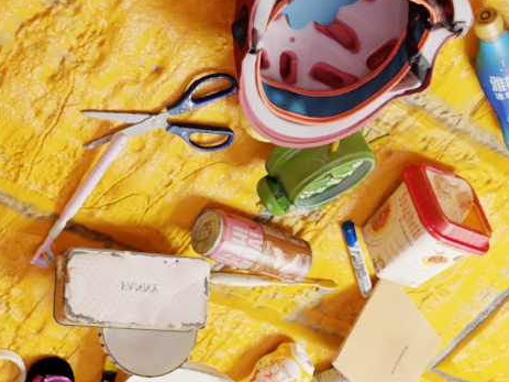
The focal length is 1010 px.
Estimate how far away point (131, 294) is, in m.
1.09
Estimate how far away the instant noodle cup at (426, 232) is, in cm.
122.4
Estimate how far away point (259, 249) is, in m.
1.15
